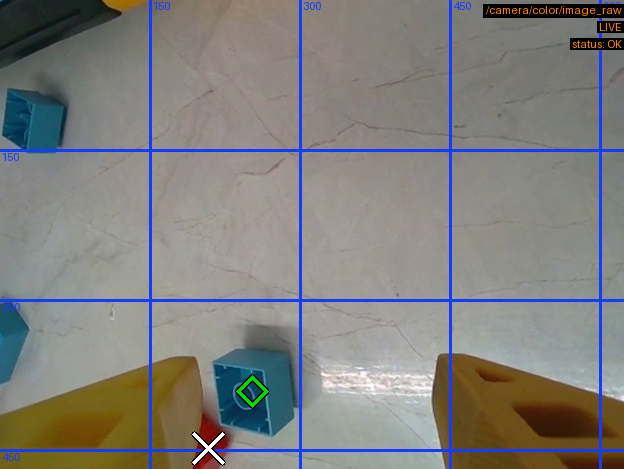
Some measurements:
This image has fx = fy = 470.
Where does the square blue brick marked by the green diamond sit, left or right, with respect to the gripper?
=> left
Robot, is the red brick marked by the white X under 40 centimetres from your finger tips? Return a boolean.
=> true
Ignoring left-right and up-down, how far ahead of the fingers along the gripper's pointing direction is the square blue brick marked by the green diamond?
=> 8.6 centimetres
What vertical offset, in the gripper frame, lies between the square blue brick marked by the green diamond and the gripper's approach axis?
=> 9.8 centimetres down
